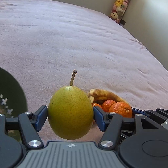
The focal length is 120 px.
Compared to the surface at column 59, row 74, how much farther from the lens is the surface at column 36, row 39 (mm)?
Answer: 104 millimetres, approximately.
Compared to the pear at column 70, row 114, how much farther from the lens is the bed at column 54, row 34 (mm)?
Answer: 424 millimetres, approximately.
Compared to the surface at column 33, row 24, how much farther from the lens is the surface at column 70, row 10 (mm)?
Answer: 452 millimetres, approximately.
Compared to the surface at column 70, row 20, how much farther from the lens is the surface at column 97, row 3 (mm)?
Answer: 1290 millimetres, approximately.
